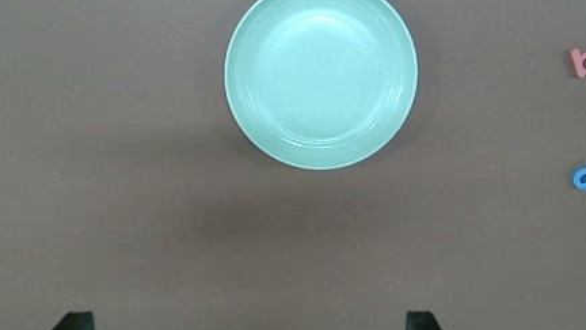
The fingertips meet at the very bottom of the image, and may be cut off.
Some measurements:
Lining the jaws up with the green plate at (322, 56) requires a translation of five centimetres right and ten centimetres up.
The gripper's remaining advance to be level with the green plate is forty centimetres.
